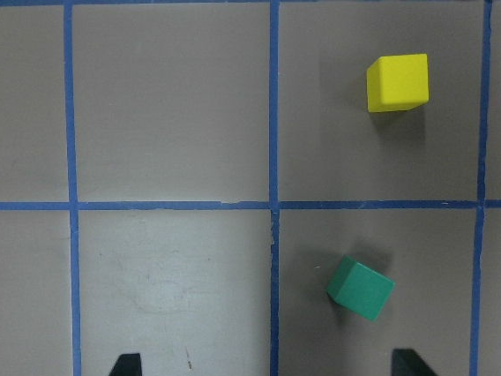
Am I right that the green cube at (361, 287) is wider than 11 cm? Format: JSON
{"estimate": false}
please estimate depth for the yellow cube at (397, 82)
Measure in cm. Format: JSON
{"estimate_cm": 42.3}
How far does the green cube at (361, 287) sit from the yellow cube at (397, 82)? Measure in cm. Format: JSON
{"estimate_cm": 21.7}
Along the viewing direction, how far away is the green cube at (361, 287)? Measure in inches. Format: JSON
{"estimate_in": 17.1}
